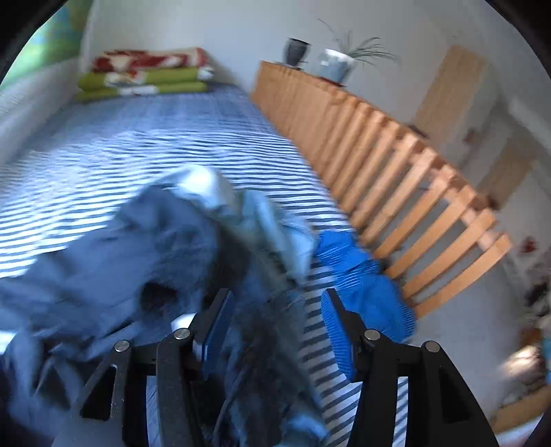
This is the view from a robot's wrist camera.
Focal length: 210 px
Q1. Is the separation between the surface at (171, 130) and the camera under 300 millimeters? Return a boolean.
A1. false

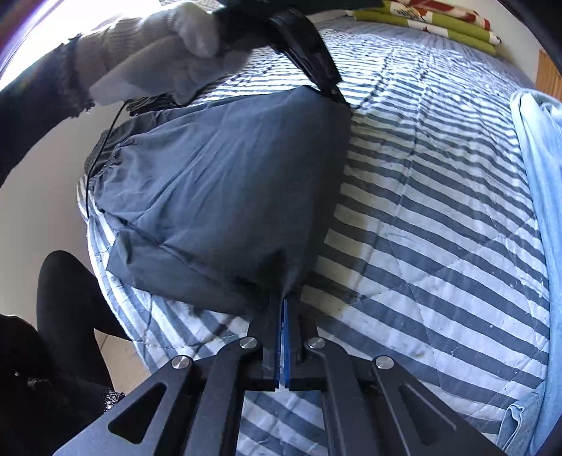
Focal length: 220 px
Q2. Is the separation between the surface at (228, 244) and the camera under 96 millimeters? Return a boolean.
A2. false

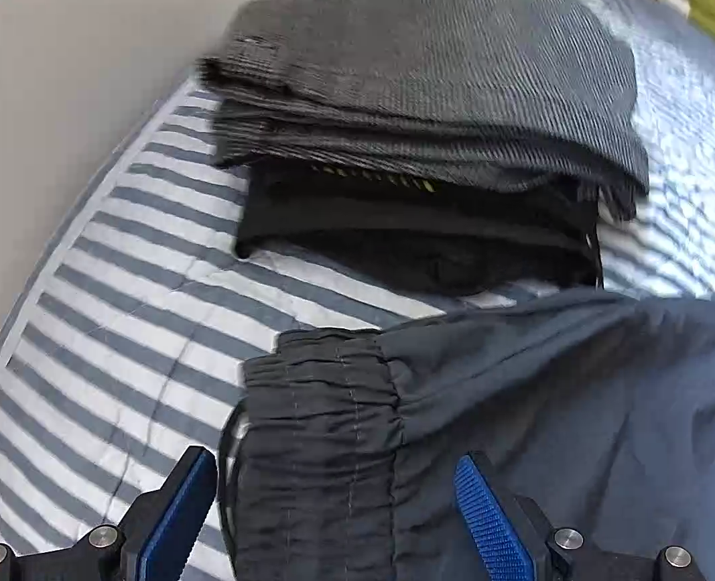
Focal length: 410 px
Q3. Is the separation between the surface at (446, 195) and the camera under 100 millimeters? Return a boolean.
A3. false

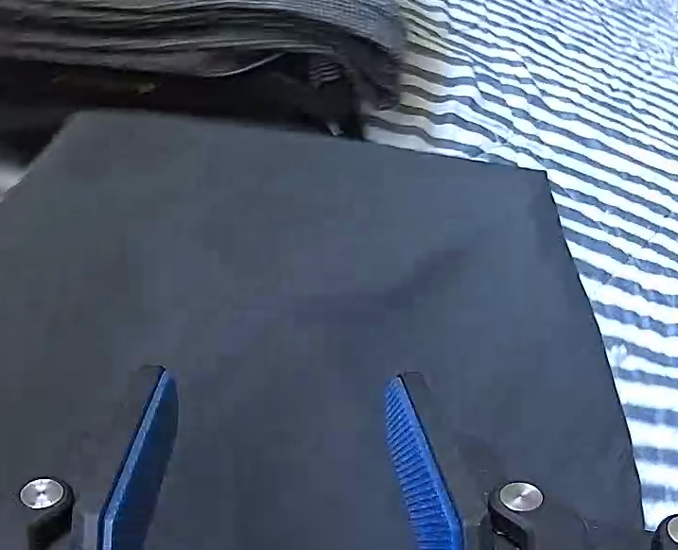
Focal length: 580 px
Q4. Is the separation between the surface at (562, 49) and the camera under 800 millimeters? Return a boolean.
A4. true

